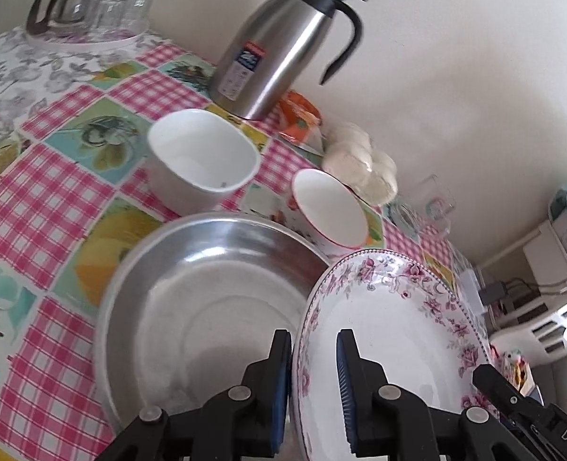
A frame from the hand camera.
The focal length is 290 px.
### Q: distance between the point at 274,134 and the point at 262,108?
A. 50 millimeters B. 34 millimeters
A.

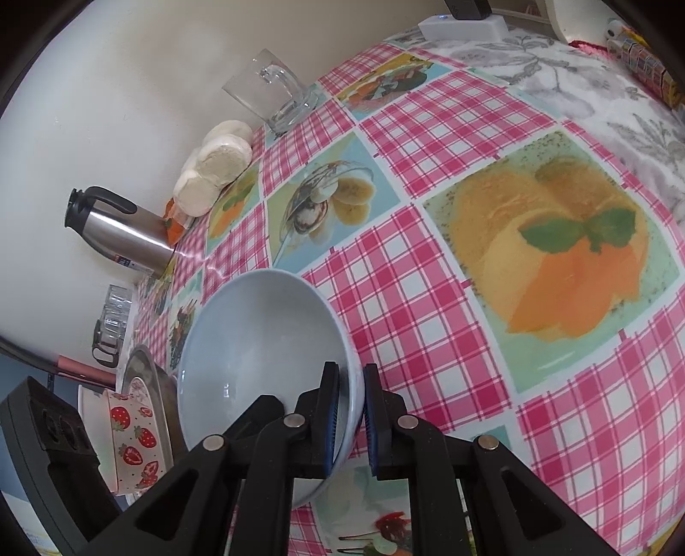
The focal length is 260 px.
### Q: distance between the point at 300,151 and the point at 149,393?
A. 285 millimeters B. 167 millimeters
A.

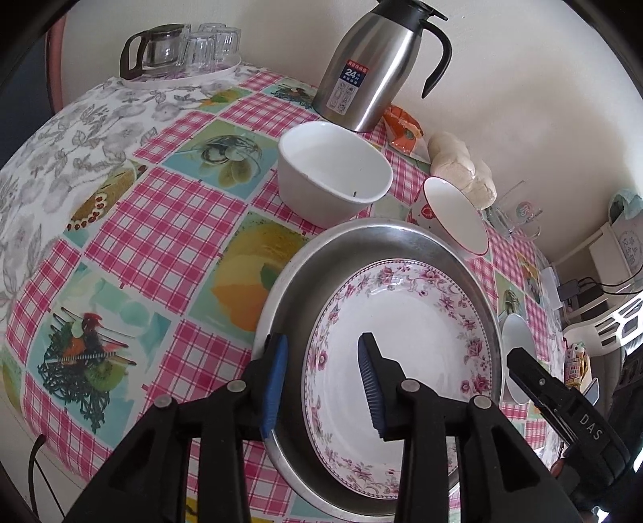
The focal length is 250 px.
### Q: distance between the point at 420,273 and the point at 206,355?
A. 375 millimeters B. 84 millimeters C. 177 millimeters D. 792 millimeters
C.

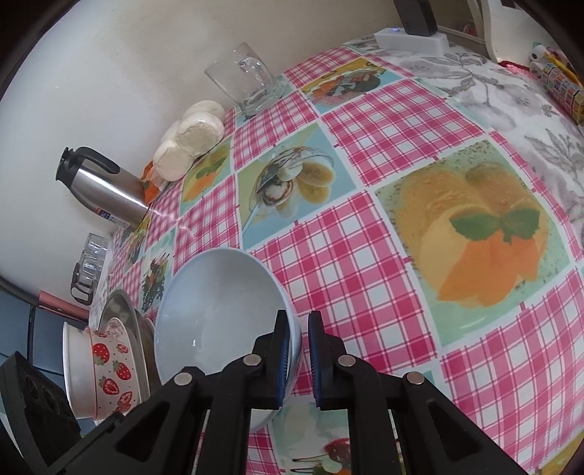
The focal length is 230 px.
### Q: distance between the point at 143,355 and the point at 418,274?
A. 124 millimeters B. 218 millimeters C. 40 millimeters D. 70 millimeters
B.

